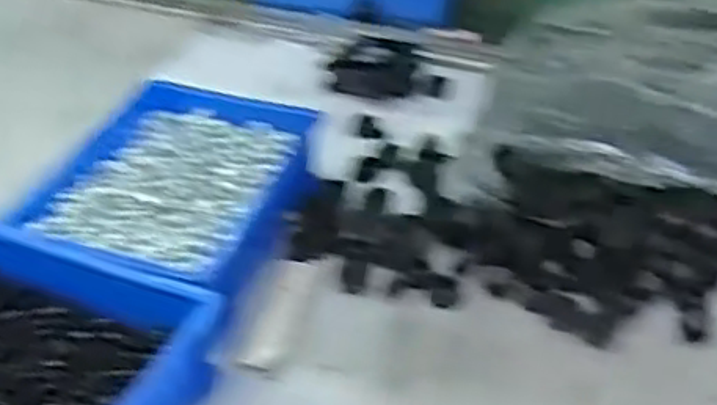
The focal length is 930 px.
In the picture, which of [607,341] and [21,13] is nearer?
[607,341]

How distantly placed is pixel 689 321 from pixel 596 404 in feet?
0.304

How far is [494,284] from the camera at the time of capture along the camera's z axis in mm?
610

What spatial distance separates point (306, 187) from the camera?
2.284ft

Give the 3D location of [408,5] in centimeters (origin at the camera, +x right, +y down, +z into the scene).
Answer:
(5.0, -19.5, 90.9)

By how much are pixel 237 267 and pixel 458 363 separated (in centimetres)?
14.9

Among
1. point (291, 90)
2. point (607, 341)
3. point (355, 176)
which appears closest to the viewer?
point (607, 341)

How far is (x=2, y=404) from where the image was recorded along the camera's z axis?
51.9 cm

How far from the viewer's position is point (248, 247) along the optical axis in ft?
1.940

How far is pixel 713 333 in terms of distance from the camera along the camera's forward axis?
1.866ft

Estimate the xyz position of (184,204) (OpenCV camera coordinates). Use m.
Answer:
(-0.119, 0.001, 0.645)

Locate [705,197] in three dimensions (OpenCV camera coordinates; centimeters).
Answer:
(23.6, -0.4, 61.5)

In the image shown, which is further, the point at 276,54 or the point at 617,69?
the point at 276,54

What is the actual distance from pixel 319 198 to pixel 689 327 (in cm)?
27.6

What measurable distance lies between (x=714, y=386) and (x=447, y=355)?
15.9 cm

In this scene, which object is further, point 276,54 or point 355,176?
point 276,54

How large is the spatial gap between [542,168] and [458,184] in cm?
6.0

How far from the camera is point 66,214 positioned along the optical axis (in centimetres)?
61.2

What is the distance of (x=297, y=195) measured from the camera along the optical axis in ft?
2.241

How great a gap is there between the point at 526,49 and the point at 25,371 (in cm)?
47.2

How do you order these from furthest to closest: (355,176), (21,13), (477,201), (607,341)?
(21,13), (355,176), (477,201), (607,341)

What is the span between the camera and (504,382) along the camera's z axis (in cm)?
55.3

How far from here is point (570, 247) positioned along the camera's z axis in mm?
618
